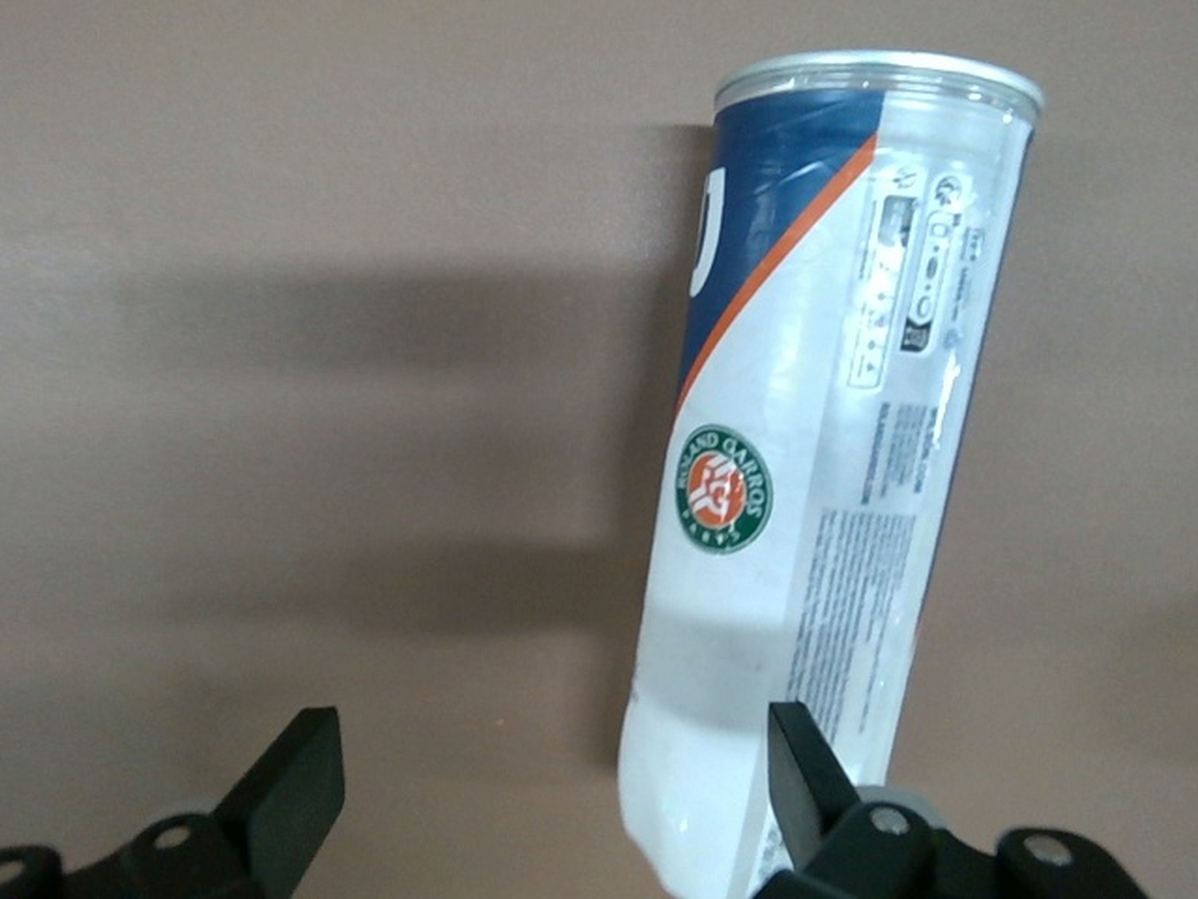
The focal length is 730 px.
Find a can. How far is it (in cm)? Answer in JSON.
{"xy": [863, 182], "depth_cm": 14.3}
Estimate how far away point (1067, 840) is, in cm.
9.5
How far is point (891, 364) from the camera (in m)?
0.150
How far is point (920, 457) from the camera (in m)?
0.156
